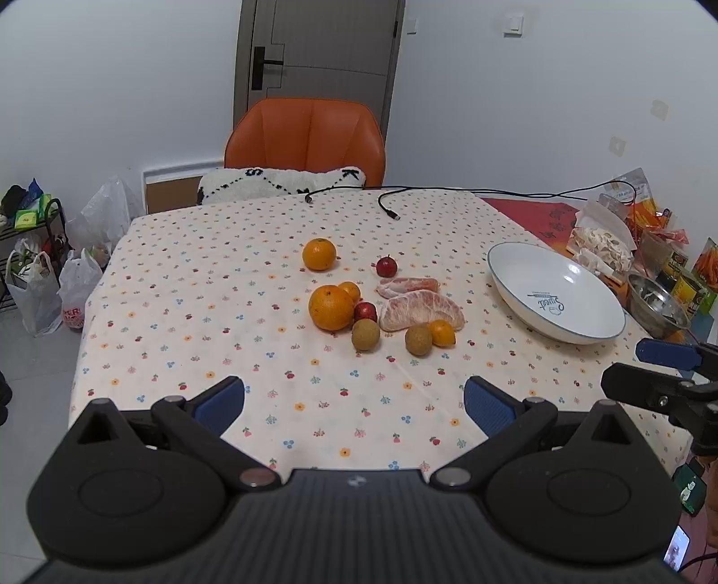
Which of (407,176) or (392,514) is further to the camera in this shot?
(407,176)

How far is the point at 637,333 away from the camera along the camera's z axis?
1.189 feet

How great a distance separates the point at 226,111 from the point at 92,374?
161.1 centimetres

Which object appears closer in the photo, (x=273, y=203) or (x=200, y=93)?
(x=273, y=203)

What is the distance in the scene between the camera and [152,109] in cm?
120.3

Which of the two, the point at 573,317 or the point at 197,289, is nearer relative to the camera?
the point at 197,289

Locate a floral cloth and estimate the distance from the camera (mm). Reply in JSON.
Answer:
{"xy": [225, 279], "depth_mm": 356}

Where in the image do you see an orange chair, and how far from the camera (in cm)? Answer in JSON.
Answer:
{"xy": [305, 135], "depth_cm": 93.8}

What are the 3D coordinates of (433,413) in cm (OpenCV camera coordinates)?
(6.0, 8.9, 24.8)

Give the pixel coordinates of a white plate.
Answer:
[516,294]

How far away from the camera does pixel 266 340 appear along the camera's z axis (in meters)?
0.292

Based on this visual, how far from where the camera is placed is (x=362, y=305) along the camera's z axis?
12.28 inches

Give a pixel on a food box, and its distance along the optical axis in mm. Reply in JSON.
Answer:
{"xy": [601, 238], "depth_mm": 500}

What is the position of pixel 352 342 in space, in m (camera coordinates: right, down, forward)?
(-0.004, 0.036, 0.290)

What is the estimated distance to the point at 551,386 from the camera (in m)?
0.280

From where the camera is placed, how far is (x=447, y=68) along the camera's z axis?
4.096 feet

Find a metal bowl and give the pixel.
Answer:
(658, 310)

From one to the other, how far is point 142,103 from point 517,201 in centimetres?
166.0

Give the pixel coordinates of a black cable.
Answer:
(391,213)

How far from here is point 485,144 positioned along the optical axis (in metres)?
1.199

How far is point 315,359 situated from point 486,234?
0.411 metres

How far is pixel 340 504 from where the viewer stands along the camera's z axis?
5.2cm

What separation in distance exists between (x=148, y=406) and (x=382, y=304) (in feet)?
0.816
